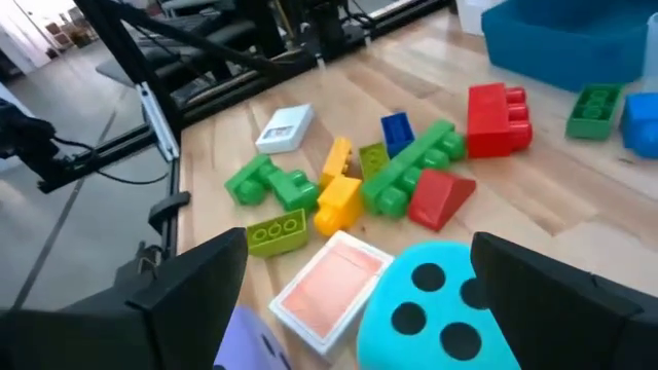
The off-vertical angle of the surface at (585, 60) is 8 degrees.
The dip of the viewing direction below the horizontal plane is 38 degrees.
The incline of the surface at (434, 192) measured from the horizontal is 38 degrees.
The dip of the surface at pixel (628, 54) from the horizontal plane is 79 degrees.
